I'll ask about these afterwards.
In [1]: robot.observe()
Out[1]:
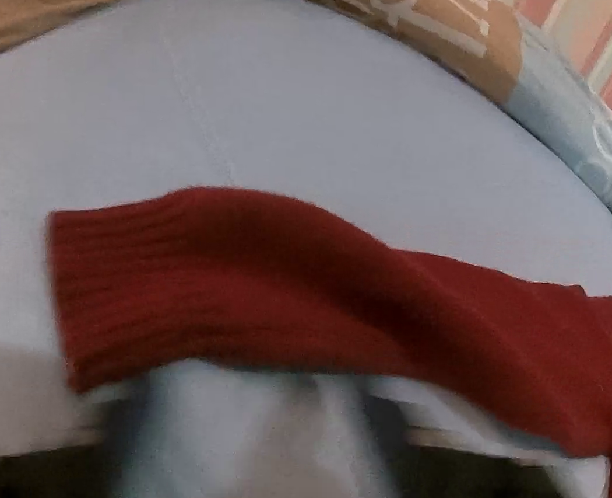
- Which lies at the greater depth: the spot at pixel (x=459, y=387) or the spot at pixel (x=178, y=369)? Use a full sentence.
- Of the spot at pixel (x=459, y=387) and the spot at pixel (x=178, y=369), the more remote from the camera is the spot at pixel (x=459, y=387).
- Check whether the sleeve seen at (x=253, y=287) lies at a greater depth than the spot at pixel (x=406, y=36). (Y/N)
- N.
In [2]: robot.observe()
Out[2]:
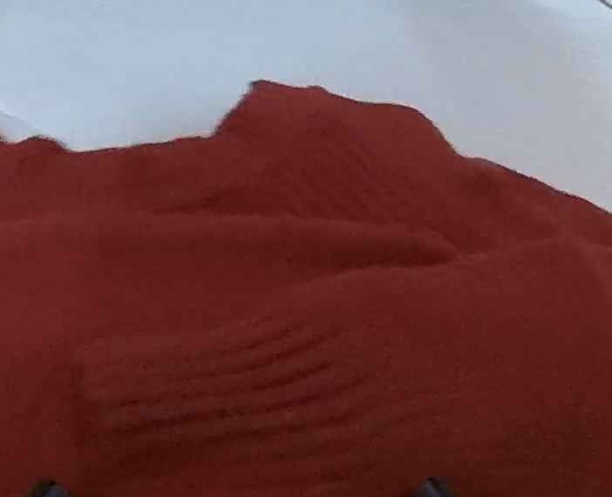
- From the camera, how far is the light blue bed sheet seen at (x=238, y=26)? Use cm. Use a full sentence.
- Looking through the camera, the light blue bed sheet seen at (x=238, y=26) is about 30.2 centimeters away.
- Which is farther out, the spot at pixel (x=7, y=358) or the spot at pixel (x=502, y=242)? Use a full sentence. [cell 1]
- Checking the spot at pixel (x=7, y=358) against the spot at pixel (x=502, y=242), the farther from the camera turns out to be the spot at pixel (x=502, y=242).
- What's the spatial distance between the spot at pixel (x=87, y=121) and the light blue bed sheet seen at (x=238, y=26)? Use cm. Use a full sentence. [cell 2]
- The 3D distance between the spot at pixel (x=87, y=121) and the light blue bed sheet seen at (x=238, y=26) comes to 13.2 centimeters.
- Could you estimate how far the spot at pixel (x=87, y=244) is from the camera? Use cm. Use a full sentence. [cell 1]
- The spot at pixel (x=87, y=244) sits 12.4 centimeters from the camera.
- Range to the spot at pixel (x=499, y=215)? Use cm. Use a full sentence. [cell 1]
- In camera coordinates, the spot at pixel (x=499, y=215) has a depth of 28.5 centimeters.
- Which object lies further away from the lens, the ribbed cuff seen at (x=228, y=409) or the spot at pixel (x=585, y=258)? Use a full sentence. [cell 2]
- Checking the ribbed cuff seen at (x=228, y=409) against the spot at pixel (x=585, y=258), the farther from the camera turns out to be the spot at pixel (x=585, y=258).
